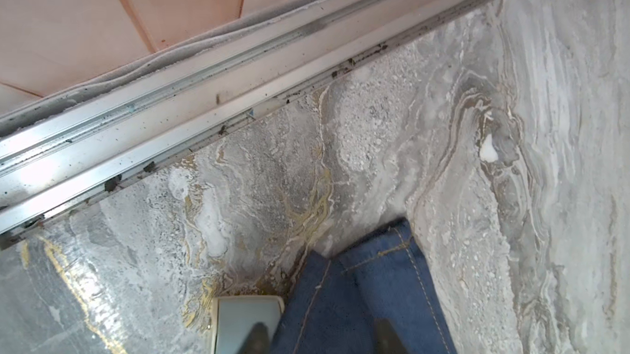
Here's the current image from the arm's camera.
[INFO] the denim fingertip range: 0.129 m
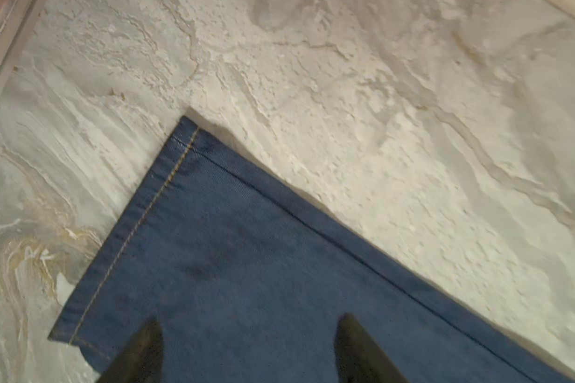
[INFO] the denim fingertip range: 0.113 m
